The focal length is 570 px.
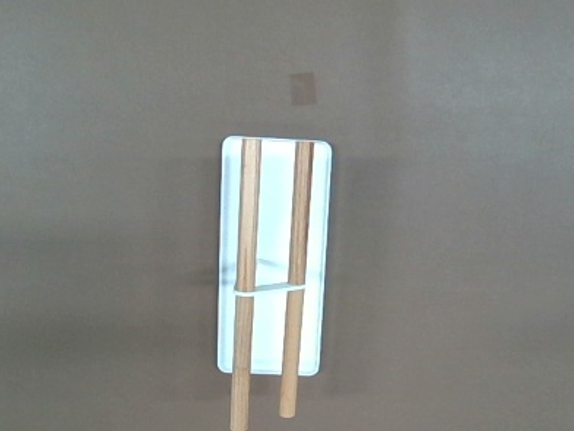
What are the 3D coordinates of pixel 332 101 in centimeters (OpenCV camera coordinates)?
(4.4, -10.8, 55.5)

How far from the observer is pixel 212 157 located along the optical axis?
22.01 inches

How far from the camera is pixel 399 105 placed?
0.56 metres

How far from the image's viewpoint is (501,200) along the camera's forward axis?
56.7 cm

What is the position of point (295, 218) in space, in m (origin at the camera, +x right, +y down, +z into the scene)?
(0.007, 0.003, 0.461)

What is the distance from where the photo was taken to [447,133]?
55.9 centimetres

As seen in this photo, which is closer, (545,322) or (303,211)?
(303,211)

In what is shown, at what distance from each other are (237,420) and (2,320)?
0.920ft

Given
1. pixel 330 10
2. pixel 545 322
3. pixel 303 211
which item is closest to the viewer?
pixel 303 211

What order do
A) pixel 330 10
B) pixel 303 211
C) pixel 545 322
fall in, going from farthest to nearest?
1. pixel 545 322
2. pixel 330 10
3. pixel 303 211

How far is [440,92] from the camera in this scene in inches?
21.86

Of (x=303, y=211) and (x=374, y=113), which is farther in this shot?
(x=374, y=113)

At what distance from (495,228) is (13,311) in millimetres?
497

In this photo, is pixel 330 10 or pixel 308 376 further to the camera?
pixel 308 376

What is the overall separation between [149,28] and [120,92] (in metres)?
0.07

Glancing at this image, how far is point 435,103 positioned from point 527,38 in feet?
0.35

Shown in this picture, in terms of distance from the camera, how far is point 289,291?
476mm

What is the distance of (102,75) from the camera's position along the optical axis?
1.805 feet

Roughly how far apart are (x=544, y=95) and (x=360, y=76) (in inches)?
7.18

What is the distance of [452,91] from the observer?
0.56m

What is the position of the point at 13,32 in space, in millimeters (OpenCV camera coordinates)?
(-252, -167, 546)

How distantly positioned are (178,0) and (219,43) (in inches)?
2.05

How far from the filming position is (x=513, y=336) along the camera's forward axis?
583 millimetres
